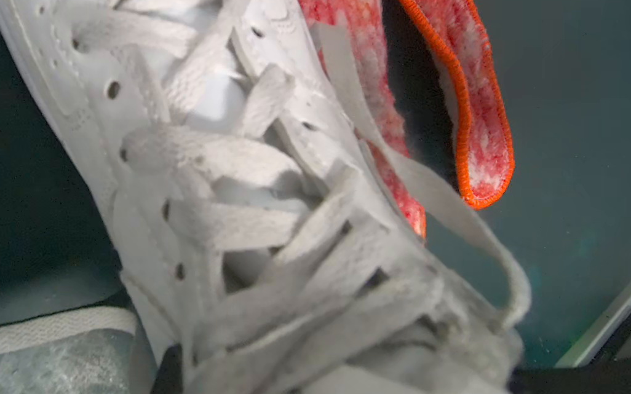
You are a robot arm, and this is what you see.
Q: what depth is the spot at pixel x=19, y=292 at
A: ~126 mm
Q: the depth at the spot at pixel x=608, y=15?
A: ~438 mm
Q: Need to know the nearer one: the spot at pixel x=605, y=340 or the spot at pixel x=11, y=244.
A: the spot at pixel x=11, y=244
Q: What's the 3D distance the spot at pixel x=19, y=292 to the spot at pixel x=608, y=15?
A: ~507 mm
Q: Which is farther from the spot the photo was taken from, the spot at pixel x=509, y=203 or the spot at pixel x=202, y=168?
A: the spot at pixel x=509, y=203
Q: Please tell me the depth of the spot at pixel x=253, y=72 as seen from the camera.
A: ~108 mm
